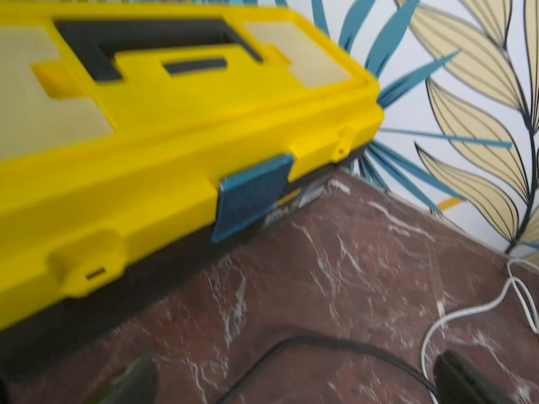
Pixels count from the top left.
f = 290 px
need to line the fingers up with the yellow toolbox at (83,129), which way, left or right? Left for the yellow toolbox at (83,129).
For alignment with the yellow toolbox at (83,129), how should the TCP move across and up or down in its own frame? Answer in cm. Go 10.1 cm left and 5.3 cm up.
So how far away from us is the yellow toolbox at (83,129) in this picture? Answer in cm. 13.9 cm.
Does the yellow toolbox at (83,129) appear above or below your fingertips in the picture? In the picture, the yellow toolbox at (83,129) is above the fingertips.
